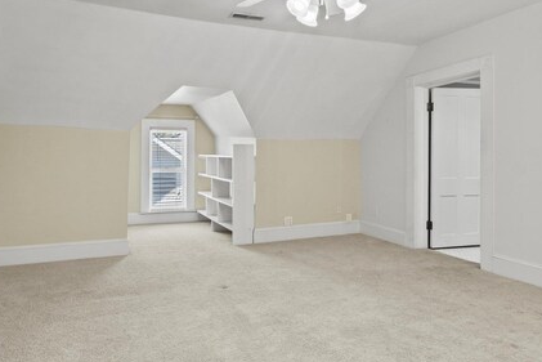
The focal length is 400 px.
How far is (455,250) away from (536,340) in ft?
8.74

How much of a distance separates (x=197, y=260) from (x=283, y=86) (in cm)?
233

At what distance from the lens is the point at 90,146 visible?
4.48 meters

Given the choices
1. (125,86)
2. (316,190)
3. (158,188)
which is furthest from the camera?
(158,188)

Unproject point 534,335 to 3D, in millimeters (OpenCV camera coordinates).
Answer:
(1683, 986, 2852)

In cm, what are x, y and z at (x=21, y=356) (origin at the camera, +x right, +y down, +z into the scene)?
(-145, 102, 227)

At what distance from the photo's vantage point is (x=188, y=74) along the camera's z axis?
14.4 ft

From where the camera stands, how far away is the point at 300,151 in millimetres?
5787

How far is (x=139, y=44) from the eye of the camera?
384 cm

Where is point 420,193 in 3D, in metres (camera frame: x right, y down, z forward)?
(1.82, 0.15, 5.20)

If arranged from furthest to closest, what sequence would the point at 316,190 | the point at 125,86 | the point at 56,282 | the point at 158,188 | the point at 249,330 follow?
the point at 158,188, the point at 316,190, the point at 125,86, the point at 56,282, the point at 249,330

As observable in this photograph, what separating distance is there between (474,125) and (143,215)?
5.14 m

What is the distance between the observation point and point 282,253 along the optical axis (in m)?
4.89

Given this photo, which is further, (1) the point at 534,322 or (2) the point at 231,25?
(2) the point at 231,25

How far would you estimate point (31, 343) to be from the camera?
7.97 ft

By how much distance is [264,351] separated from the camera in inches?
97.2

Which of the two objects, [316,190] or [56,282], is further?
[316,190]

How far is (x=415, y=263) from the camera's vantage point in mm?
4593

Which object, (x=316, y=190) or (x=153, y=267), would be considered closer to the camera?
(x=153, y=267)

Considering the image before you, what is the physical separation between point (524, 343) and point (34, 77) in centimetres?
449

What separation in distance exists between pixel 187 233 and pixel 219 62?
2.71 meters

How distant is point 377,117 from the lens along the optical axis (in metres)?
5.84

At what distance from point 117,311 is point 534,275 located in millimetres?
3602
